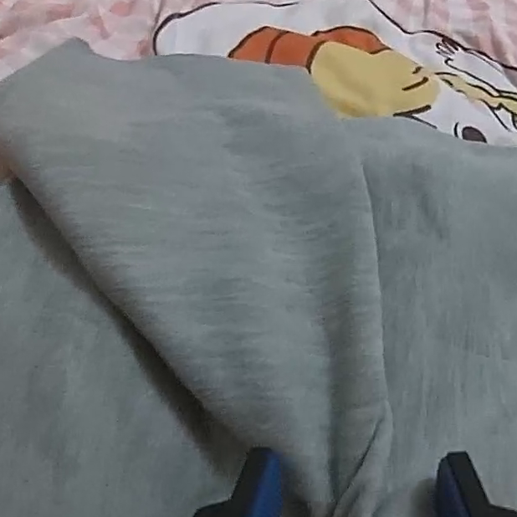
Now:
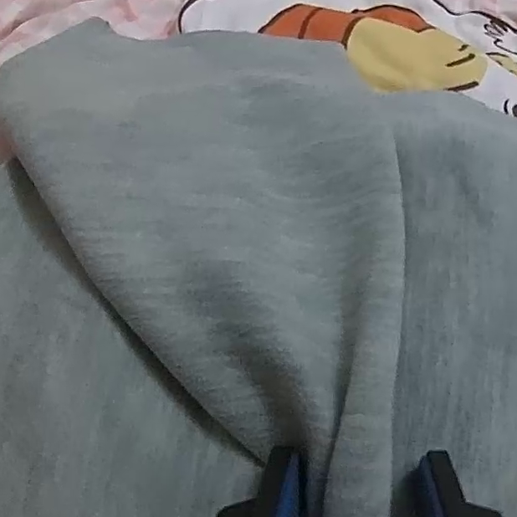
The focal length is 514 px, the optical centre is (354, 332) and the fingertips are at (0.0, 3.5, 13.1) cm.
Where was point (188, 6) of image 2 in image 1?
[162, 27]
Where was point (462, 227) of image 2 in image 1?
[424, 241]
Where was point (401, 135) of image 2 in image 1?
[369, 161]
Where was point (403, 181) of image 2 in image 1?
[372, 201]
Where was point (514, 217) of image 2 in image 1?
[468, 231]
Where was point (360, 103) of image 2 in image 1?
[331, 131]
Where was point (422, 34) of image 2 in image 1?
[379, 56]
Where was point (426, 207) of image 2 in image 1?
[392, 224]
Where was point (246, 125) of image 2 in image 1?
[231, 151]
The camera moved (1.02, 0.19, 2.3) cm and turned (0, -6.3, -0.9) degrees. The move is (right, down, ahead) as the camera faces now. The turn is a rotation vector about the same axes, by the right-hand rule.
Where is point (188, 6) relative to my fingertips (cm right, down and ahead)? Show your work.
Match in image 1: (162, 27)
Lens distortion: too large to triangulate
Estimated depth ≈ 23.1 cm
Right of the camera ≈ -9.2 cm
Down from the camera ≈ -18.0 cm
Offset = (right, down, depth) − fingertips = (-9.2, -18.0, 23.1) − (0.0, 3.5, 13.1) = (-9.2, -21.5, 10.0) cm
Between the fingers? no
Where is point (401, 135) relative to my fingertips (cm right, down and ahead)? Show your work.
Match in image 1: (369, 161)
Lens distortion: too large to triangulate
Estimated depth ≈ 14.3 cm
Right of the camera ≈ 1.4 cm
Down from the camera ≈ -5.8 cm
Offset = (right, down, depth) − fingertips = (1.4, -5.8, 14.3) − (0.0, 3.5, 13.1) = (1.4, -9.3, 1.2) cm
Between the fingers? no
